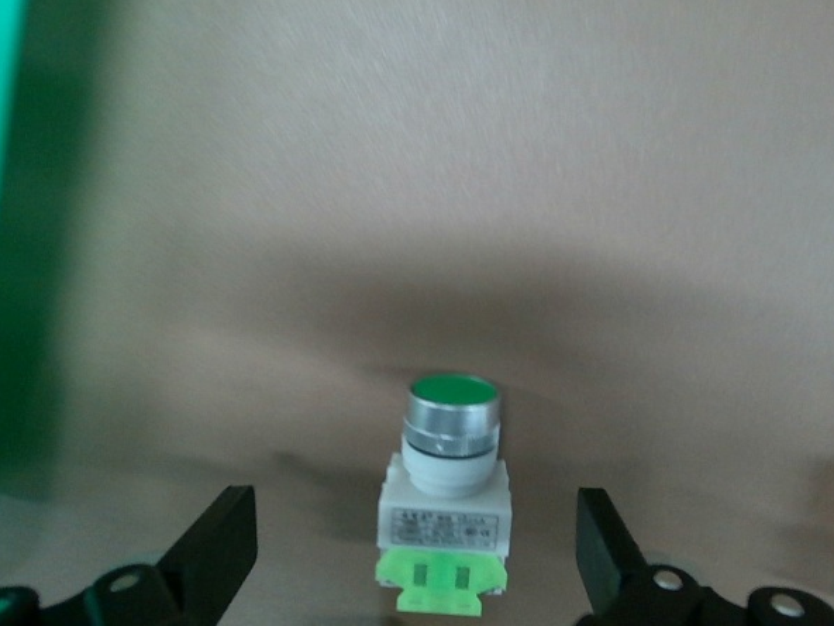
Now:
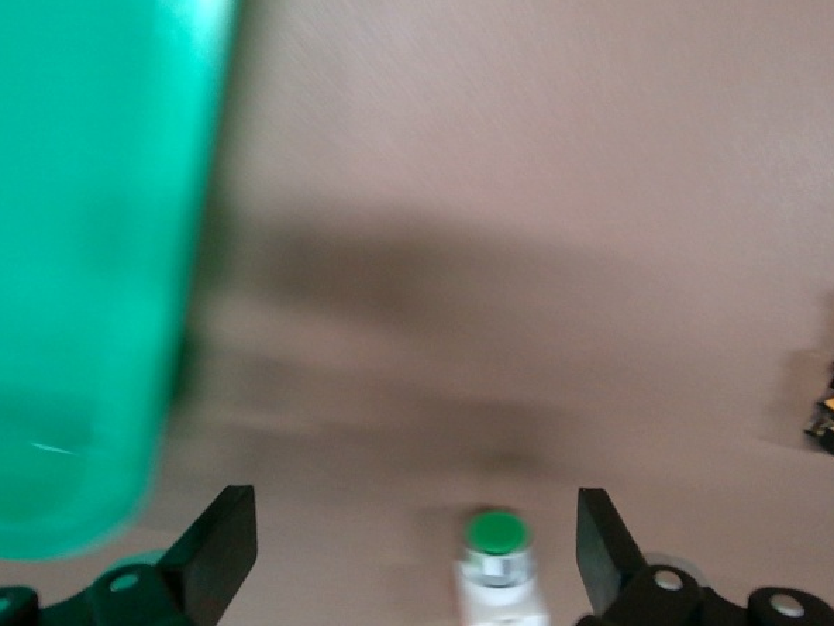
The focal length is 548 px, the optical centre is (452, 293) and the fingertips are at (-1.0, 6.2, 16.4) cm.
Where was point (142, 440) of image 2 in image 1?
out of view
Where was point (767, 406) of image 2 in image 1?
[781, 530]
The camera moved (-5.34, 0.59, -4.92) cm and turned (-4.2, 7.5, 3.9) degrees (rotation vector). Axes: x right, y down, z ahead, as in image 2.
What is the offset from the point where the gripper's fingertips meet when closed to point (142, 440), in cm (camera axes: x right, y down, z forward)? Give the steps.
Same point in image 1: out of view, so can't triangulate
Depth: about 17.9 cm
Right of the camera = (x - centre x) * depth / focal length = (142 - 452) * 17.9 / 548 = -10.1 cm
Down from the camera = (y - centre y) * depth / focal length = (440 - 293) * 17.9 / 548 = 4.8 cm
Offset = (right, down, depth) - fingertips = (-10.1, 4.8, 17.9) - (-1.0, 6.2, 16.4) = (-9.1, -1.4, 1.5) cm
If I closed now, would that point be between the fingertips? no
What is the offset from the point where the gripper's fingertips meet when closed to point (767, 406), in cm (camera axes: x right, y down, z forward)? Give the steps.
Same point in image 1: (781, 530)
Lens distortion: small
Without the rotation = (781, 530) rotated by (4.2, -7.5, -3.9) degrees = (695, 452)
Shift in x = 695 - 767 = -72 px
Pixels from centre = 695 - 452 = 243 px
Depth = (focal length * move right - pixels from centre * move ahead) / shift = (548 * (-5.34) - 243 * (-4.92)) / (-72) = (-2926.32 - (-1195.56)) / (-72) = -1730.76 / (-72) = 24.0 cm
Right of the camera = (x - centre x) * depth / focal length = (767 - 452) * 24.0 / 548 = 13.8 cm
Down from the camera = (y - centre y) * depth / focal length = (406 - 293) * 24.0 / 548 = 4.9 cm
Offset = (right, down, depth) - fingertips = (13.8, 4.9, 24.0) - (-1.0, 6.2, 16.4) = (14.8, -1.3, 7.6) cm
If I closed now, would that point be between the fingertips? no
